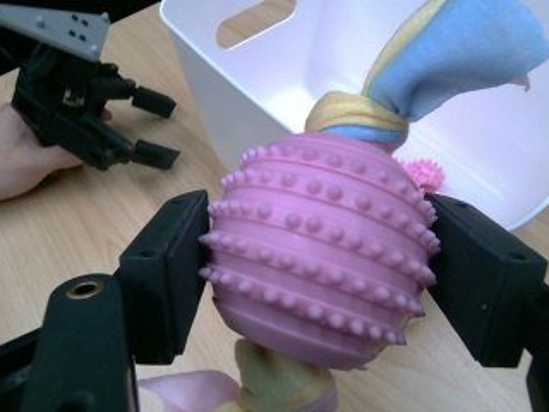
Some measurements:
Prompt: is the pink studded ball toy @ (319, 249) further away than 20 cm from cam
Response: no

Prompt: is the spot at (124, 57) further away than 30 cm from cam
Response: yes

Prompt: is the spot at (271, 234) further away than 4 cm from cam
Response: yes

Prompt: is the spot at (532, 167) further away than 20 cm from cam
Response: yes

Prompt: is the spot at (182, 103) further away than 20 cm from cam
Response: yes

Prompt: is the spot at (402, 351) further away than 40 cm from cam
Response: no

